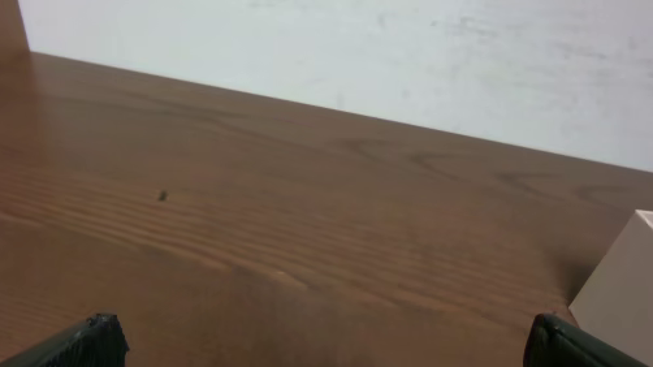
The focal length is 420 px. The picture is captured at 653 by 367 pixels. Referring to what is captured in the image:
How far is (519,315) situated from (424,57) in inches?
13.90

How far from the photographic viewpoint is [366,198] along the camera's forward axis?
0.442m

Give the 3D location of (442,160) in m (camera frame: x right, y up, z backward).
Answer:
(0.146, 0.029, -0.535)

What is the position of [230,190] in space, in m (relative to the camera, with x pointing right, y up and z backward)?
(-0.096, -0.007, -0.421)

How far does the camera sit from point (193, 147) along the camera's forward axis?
47.8 cm

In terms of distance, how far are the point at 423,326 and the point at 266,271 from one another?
0.128 meters

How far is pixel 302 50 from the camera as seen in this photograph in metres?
0.583

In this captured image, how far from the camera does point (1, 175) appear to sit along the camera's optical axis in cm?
38.8

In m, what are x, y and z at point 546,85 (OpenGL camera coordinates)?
(0.287, 0.128, -0.555)

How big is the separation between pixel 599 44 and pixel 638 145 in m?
0.158

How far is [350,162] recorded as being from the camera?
502 millimetres

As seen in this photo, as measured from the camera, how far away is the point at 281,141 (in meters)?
0.519

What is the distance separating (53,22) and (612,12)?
0.754 m

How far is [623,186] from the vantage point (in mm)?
548

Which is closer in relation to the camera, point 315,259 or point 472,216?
point 315,259

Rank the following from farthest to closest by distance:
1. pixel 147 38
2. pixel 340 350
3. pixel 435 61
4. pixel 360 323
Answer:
pixel 147 38
pixel 435 61
pixel 360 323
pixel 340 350

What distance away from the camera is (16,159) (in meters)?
0.411

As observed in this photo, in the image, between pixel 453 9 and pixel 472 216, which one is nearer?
pixel 472 216

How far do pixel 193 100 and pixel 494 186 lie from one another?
0.408 metres

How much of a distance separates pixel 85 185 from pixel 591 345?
16.58 inches

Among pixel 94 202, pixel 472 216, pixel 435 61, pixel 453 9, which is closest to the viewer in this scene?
pixel 94 202

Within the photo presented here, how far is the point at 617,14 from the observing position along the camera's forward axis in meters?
0.501

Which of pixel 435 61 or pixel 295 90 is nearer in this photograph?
pixel 435 61
